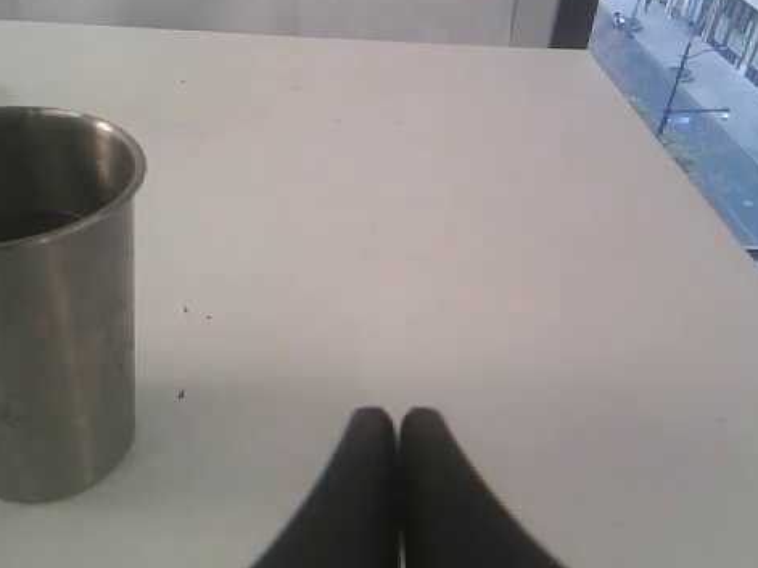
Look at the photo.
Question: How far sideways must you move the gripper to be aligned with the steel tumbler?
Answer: Left 110mm

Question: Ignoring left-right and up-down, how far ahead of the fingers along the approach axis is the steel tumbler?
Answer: ~120mm

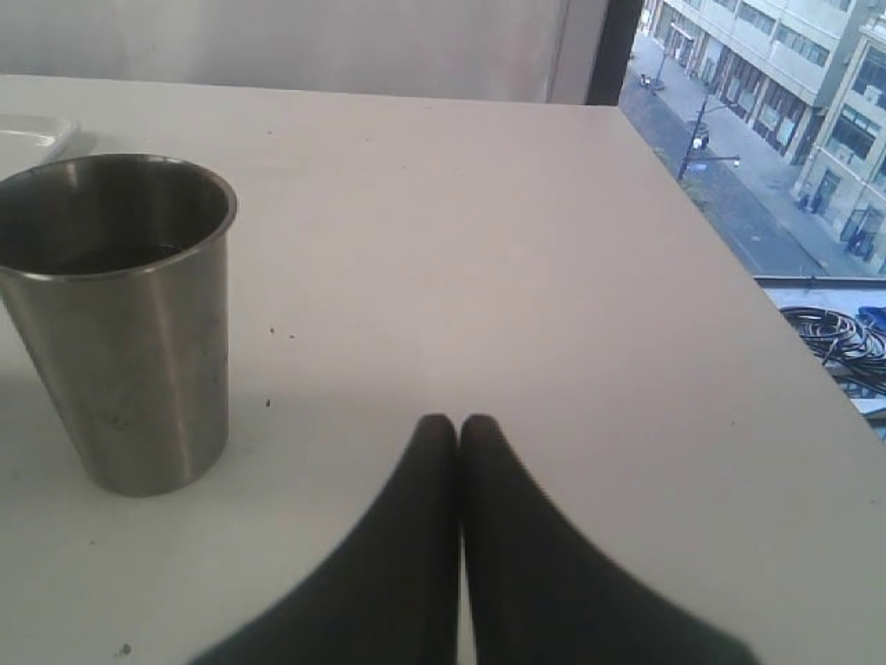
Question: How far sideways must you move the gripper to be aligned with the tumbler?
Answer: Left 111mm

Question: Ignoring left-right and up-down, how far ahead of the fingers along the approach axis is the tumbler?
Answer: ~120mm

